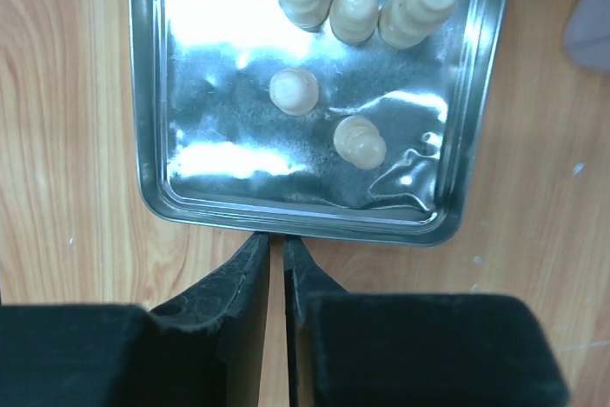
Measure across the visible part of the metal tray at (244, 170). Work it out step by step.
Actual size ~ 12.5 cm
Opposite edges: (135, 117), (481, 117)
Apparent size = 481 - 135 = 346 px
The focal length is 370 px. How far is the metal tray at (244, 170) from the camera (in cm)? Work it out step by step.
Distance = focal length * actual size / apparent size = 370 * 12.5 / 346 = 13.4 cm
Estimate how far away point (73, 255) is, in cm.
16.5
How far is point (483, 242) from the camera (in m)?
0.143
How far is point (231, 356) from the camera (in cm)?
6.8
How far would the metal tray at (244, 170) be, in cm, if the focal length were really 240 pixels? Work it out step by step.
Distance = focal length * actual size / apparent size = 240 * 12.5 / 346 = 8.7 cm
